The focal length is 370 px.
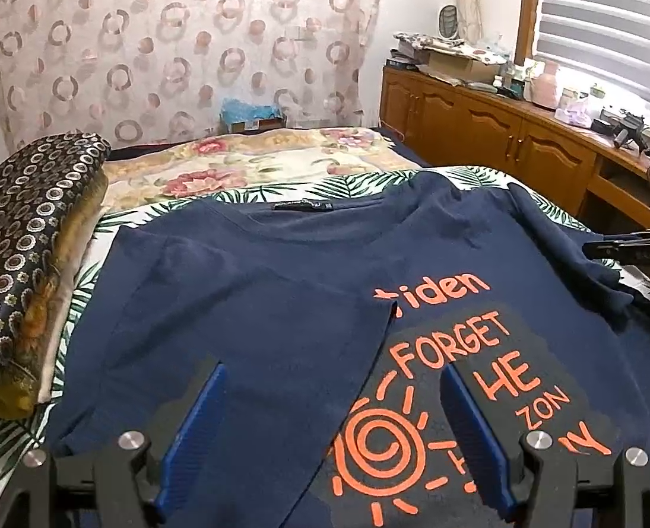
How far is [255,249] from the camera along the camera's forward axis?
11.73 inches

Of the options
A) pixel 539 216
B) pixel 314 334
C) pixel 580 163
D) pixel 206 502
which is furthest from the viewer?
pixel 580 163

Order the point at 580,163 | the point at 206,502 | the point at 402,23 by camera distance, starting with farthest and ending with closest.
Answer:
the point at 402,23, the point at 580,163, the point at 206,502

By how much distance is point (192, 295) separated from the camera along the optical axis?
0.791 ft

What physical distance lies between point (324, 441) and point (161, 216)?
0.262 metres

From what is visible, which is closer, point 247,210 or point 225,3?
point 247,210

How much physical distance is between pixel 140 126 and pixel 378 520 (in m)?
2.115

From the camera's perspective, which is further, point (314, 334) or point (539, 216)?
point (539, 216)

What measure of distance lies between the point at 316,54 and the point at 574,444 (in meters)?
2.188

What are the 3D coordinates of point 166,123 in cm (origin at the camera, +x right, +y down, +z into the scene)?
(-89.0, -78.7, 180.2)

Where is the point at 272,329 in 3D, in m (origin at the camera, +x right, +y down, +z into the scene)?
(-0.034, 0.041, 0.228)

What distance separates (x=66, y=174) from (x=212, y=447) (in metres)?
0.264

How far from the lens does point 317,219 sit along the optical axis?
0.338m

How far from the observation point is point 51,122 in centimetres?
148.0

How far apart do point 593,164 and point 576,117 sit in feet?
0.938

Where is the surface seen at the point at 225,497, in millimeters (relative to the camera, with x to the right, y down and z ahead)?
(-47, 108, 140)

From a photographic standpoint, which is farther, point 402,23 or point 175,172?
point 402,23

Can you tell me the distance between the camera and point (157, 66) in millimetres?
1603

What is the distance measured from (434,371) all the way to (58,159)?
1.234ft

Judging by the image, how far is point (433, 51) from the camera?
1.659 meters

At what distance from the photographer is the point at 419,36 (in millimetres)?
1785

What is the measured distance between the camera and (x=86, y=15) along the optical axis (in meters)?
1.250

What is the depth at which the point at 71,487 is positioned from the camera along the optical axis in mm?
55
